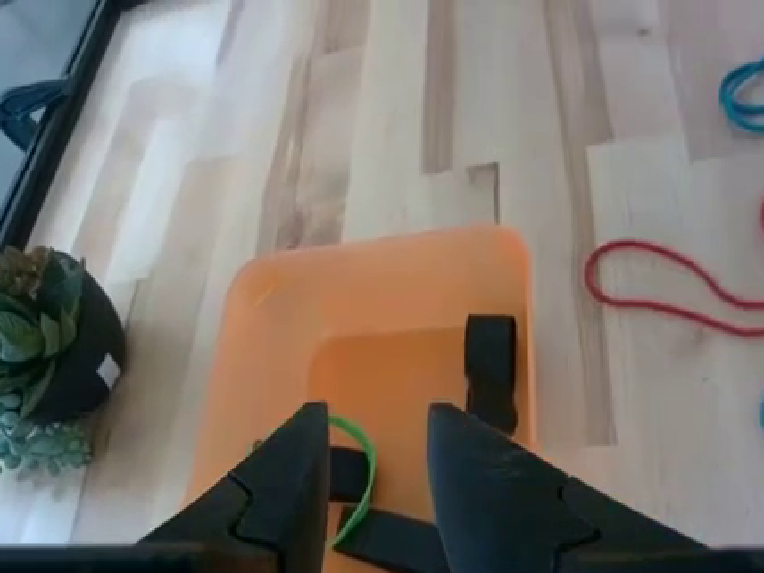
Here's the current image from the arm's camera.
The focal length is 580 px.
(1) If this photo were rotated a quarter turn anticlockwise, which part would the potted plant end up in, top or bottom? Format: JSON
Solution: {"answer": "bottom"}
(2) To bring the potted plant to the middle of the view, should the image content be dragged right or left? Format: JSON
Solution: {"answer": "right"}
